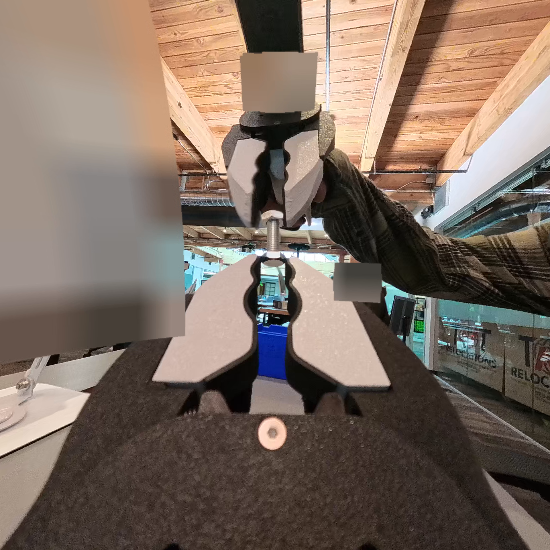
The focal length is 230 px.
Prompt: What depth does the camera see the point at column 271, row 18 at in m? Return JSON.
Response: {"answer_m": 0.16}

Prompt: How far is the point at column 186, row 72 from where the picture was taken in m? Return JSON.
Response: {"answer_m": 2.63}

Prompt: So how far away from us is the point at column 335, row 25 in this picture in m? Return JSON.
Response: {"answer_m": 2.05}

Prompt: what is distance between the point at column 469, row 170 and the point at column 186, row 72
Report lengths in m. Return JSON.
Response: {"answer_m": 3.63}

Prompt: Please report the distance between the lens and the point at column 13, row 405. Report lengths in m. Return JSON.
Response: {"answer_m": 0.31}

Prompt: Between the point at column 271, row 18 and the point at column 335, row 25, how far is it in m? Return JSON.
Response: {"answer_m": 2.83}

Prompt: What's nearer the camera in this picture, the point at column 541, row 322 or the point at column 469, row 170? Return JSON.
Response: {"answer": "point at column 541, row 322"}

